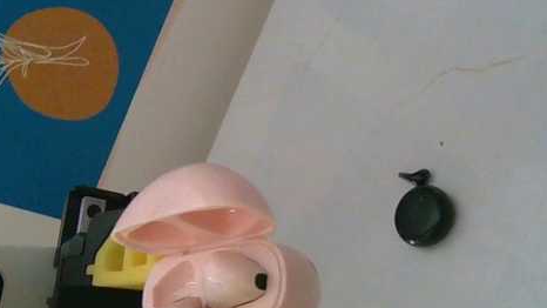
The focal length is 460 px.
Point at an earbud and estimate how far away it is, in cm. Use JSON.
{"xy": [233, 281], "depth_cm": 10.3}
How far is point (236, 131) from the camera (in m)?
0.694
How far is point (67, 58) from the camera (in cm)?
67.5
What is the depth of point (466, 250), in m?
0.334
